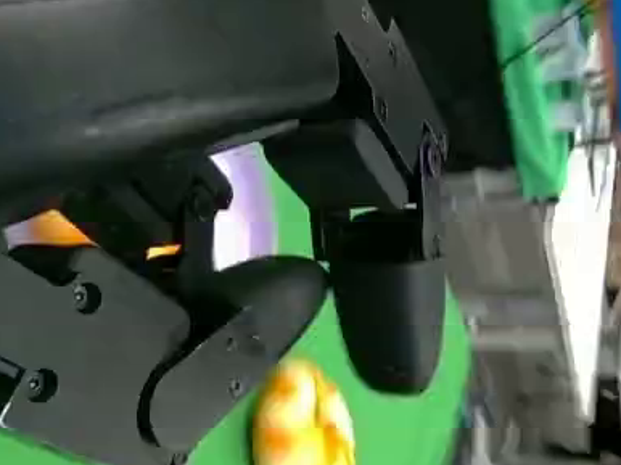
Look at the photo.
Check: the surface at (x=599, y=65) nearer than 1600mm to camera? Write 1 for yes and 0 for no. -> 1
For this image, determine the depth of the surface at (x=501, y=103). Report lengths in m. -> About 1.011m.
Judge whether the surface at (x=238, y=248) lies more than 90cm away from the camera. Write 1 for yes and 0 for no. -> 0
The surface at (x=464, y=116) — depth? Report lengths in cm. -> About 104.7cm.
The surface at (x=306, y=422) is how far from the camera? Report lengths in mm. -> About 460mm.
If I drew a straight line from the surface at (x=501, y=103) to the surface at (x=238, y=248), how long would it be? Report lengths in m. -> About 0.697m.
